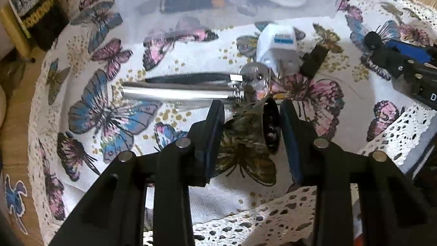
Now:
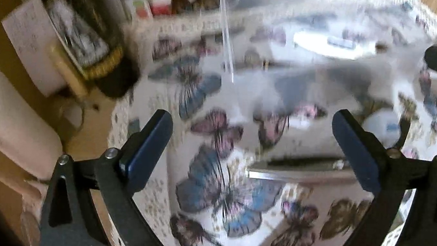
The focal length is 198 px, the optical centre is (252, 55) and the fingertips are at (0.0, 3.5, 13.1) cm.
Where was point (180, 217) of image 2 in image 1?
[67, 136]
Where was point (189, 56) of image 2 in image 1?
[105, 1]
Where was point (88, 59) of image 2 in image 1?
[24, 7]
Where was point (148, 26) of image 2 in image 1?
out of view
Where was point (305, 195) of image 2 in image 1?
[181, 118]
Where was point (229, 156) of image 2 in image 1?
[115, 77]
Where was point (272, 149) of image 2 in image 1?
[153, 70]
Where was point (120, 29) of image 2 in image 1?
out of view
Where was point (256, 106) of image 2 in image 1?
[148, 34]
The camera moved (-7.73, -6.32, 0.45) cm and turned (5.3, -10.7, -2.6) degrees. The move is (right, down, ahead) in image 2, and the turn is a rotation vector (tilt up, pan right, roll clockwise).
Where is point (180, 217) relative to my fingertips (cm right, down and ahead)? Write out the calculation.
In image 1: (67, 136)
Lens distortion: too large to triangulate
Depth ≈ 11.6 cm
Right of the camera ≈ -6.1 cm
Down from the camera ≈ 13.5 cm
From the fingertips = (right, down, depth) - fingertips = (-6.1, 13.5, 11.6) - (0.0, 3.5, 13.1) = (-6.1, 10.0, -1.5) cm
Between the fingers? no
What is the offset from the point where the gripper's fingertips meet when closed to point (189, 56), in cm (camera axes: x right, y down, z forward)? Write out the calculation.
In image 1: (105, 1)
Lens distortion: too large to triangulate
Depth ≈ 25.6 cm
Right of the camera ≈ -8.4 cm
Down from the camera ≈ 0.1 cm
From the fingertips = (right, down, depth) - fingertips = (-8.4, 0.1, 25.6) - (0.0, 3.5, 13.1) = (-8.4, -3.4, 12.5) cm
Between the fingers? no
